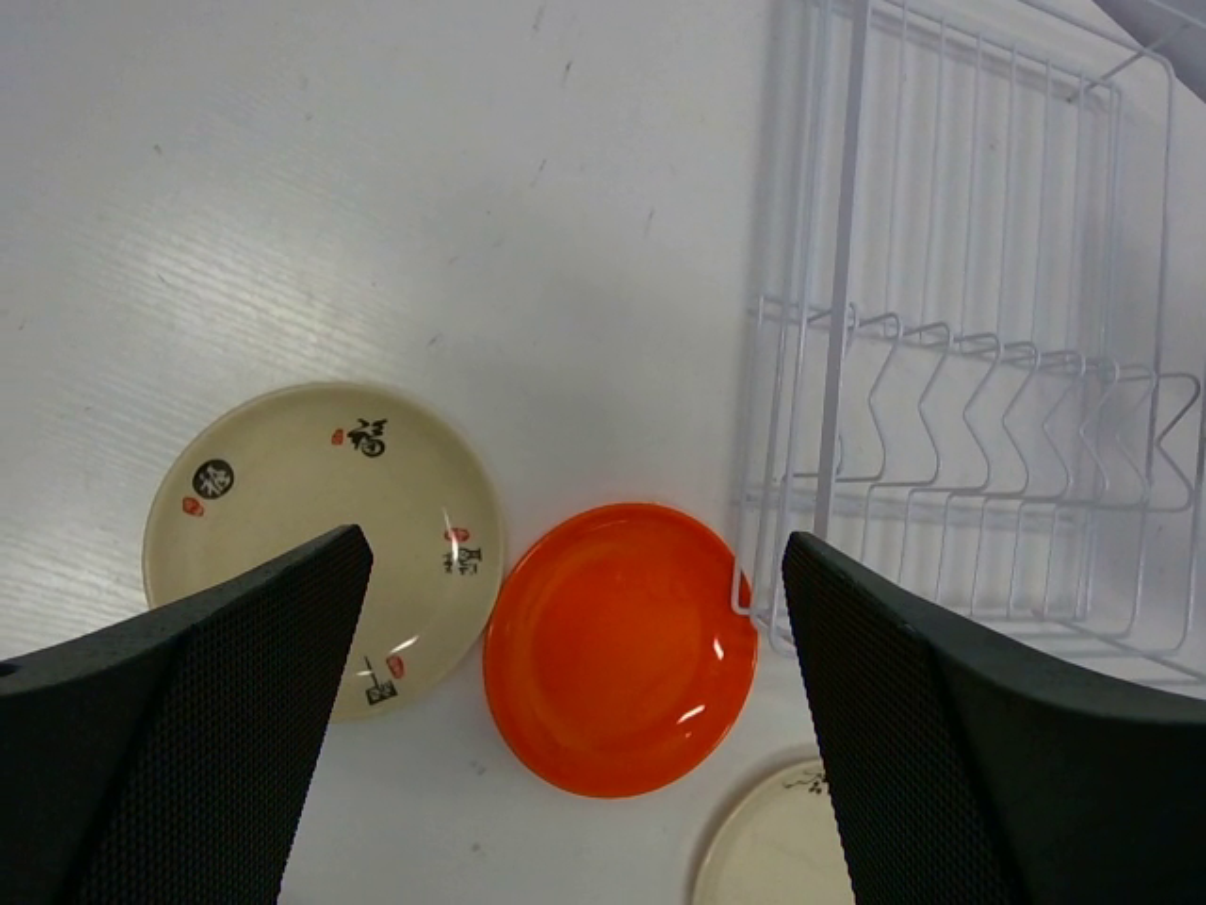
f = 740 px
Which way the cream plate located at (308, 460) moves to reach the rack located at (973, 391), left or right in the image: right.
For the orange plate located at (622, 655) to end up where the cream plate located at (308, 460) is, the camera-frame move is 0.14 m to the left, 0.10 m up and 0.05 m back.
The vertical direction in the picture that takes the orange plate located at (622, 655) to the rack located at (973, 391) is up.
